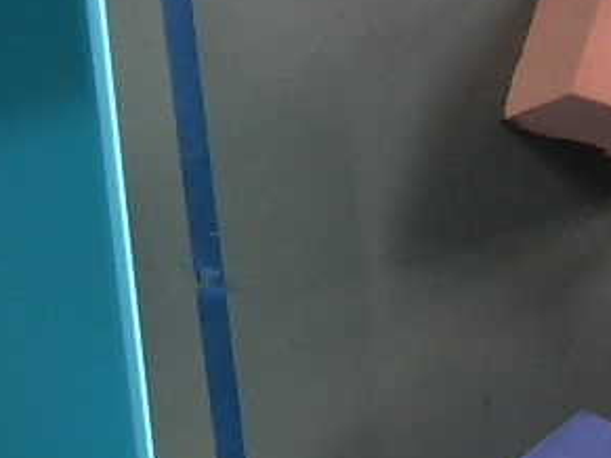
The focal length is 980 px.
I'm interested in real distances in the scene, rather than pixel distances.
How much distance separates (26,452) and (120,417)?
0.113 feet

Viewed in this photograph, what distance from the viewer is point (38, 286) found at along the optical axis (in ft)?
1.043

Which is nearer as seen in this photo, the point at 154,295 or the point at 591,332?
the point at 154,295

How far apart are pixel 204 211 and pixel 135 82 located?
0.157ft

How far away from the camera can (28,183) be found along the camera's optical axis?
0.317 m

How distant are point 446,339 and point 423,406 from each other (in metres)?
0.024

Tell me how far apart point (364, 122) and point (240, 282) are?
0.067 m

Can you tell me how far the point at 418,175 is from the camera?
0.336 meters

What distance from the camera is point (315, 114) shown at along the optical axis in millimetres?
331

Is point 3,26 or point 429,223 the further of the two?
point 429,223

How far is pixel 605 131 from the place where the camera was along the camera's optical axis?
31.3 cm

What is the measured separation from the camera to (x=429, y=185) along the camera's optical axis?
0.336 m

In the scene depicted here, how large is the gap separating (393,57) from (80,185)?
0.365 feet

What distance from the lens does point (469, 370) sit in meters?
0.339

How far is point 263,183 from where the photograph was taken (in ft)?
1.079

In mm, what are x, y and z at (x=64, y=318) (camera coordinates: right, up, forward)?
(-80, -30, 319)

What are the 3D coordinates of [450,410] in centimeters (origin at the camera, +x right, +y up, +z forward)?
(4.9, -6.2, 33.8)

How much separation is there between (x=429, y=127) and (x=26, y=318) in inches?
5.84

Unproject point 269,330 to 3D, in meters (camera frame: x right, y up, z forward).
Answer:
(-0.012, -0.034, 0.330)

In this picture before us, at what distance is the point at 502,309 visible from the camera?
340mm

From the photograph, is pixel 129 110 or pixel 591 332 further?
pixel 591 332
